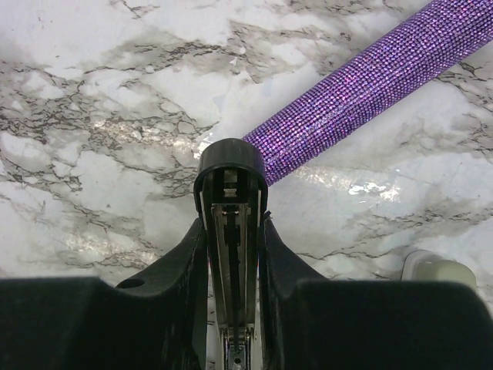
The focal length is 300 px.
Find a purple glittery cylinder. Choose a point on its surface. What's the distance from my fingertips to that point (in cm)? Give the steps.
Where the fingertips would meet: at (236, 226), depth ≈ 14.9 cm
Purple glittery cylinder: at (449, 28), depth ≈ 17.3 cm
Ahead = object depth − fingertip depth = 17.3 − 14.9 = 2.4 cm
Right of the fingertips ≈ 12.2 cm
Down from the fingertips ≈ -11.1 cm
Total distance = √(ahead² + right² + down²) = √(2.4² + 12.2² + (-11.1)²) = 16.7 cm
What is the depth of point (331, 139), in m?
0.187
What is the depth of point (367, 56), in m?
0.180
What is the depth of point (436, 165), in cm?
21.6
